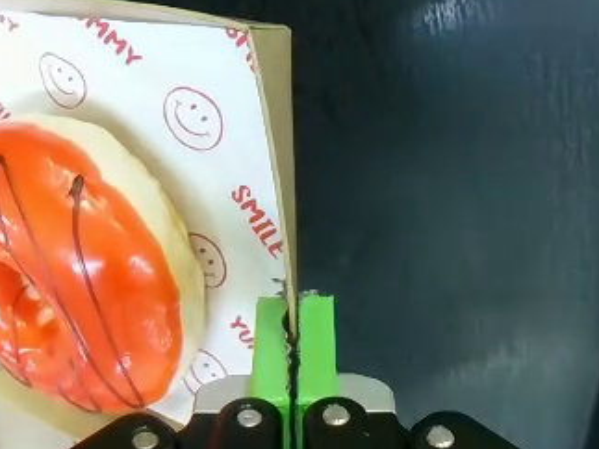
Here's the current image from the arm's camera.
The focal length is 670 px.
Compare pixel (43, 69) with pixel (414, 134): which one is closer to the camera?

pixel (43, 69)

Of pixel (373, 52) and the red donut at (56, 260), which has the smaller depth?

red donut at (56, 260)

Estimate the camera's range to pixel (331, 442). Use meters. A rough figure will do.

0.10

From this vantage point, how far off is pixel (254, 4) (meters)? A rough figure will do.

0.25

